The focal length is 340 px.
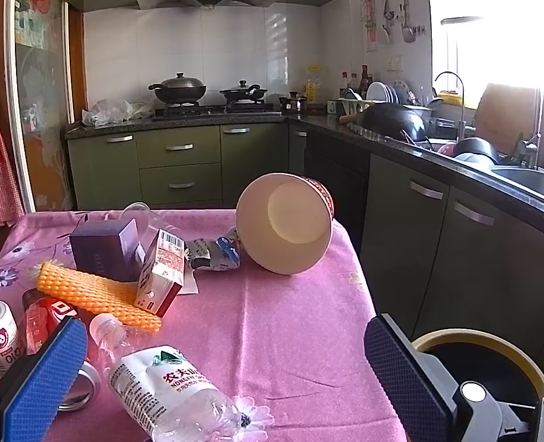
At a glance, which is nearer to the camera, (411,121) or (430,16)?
(411,121)

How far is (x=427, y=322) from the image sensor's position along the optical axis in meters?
0.891

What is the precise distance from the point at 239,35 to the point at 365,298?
219.8 centimetres

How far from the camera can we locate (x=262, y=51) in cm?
216.5

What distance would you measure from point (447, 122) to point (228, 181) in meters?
1.201

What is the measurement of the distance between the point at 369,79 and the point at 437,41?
54.1 cm

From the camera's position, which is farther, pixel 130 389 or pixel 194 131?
pixel 194 131

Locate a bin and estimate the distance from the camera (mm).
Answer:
(484, 368), 387 mm

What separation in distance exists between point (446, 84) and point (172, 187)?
60.77 inches

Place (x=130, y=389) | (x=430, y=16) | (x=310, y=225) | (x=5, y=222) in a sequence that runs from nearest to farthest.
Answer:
(x=130, y=389), (x=310, y=225), (x=5, y=222), (x=430, y=16)

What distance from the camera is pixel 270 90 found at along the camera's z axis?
225.6 centimetres

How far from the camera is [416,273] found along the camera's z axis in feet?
3.097

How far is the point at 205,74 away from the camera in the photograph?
2.104 m

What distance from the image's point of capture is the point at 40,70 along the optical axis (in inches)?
48.43

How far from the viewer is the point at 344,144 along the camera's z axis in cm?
130.0

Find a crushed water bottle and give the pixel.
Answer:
(169, 401)

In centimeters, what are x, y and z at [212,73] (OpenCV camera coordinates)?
(-37.8, -100.1, 211.3)

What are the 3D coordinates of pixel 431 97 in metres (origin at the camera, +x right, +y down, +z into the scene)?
(0.800, -0.594, 1.457)

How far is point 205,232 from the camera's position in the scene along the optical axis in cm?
56.0
